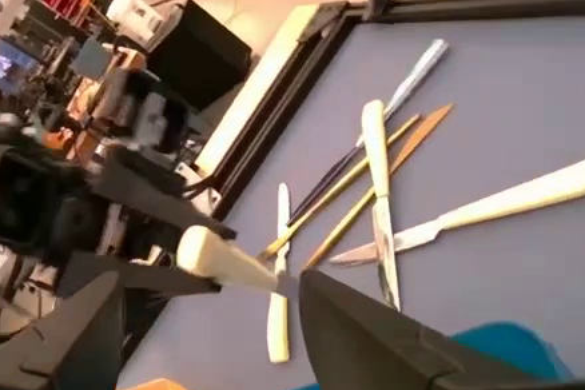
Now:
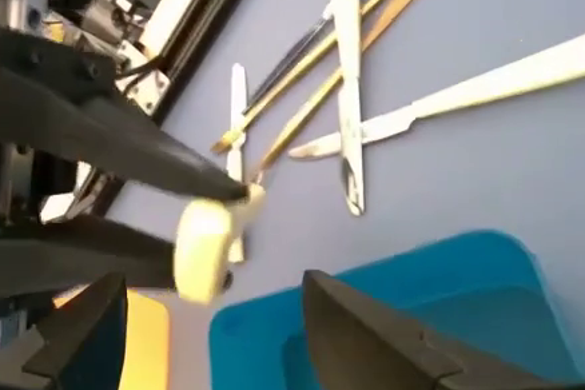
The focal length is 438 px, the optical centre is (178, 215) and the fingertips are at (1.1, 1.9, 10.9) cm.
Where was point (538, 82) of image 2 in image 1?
[547, 198]
